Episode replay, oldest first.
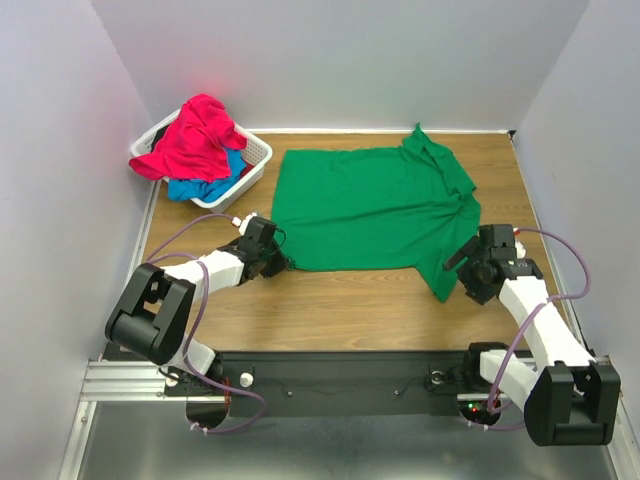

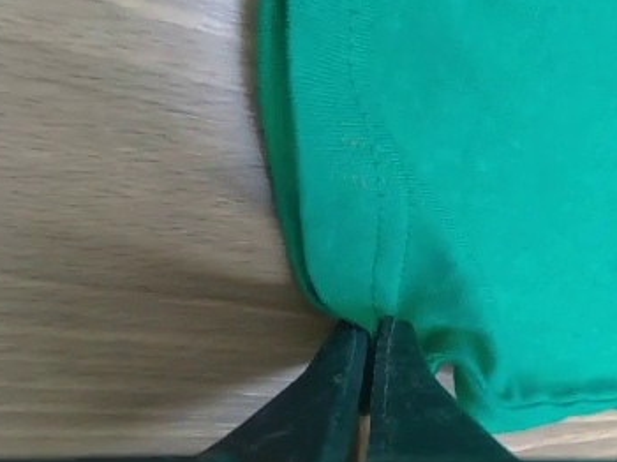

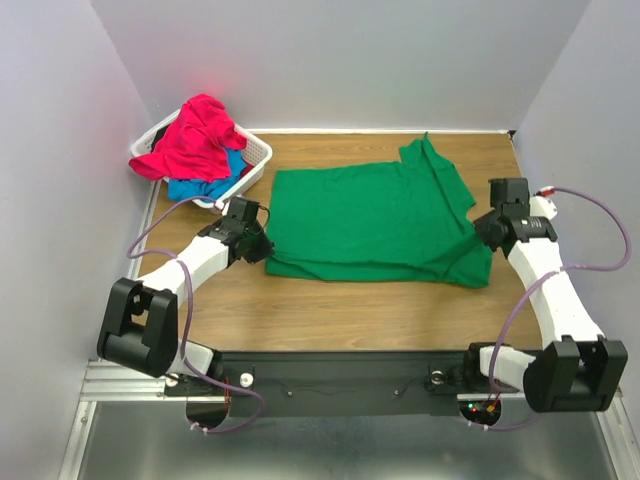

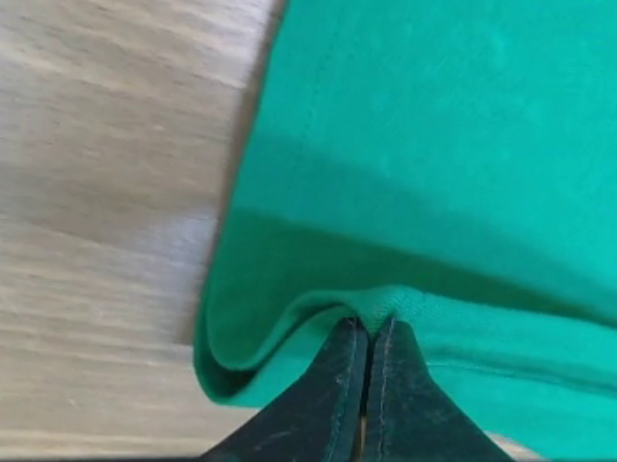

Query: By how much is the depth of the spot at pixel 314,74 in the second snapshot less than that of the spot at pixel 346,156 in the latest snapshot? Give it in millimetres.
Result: 62
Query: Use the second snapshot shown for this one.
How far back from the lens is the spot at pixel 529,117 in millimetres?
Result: 146
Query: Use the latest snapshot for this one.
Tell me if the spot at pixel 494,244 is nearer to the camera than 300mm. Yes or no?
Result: yes
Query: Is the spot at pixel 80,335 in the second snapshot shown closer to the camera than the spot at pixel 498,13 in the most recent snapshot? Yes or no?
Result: yes
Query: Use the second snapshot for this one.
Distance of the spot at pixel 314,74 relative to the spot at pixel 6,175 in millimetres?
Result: 53
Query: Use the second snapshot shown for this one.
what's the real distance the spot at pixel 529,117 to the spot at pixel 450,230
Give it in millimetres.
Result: 30
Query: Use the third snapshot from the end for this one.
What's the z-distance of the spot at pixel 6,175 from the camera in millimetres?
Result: 115
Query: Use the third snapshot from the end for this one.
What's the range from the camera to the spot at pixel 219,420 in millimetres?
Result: 147
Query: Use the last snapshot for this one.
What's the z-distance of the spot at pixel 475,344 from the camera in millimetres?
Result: 222
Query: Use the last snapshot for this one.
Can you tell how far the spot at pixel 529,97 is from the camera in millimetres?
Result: 196
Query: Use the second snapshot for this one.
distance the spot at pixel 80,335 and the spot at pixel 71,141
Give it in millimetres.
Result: 36
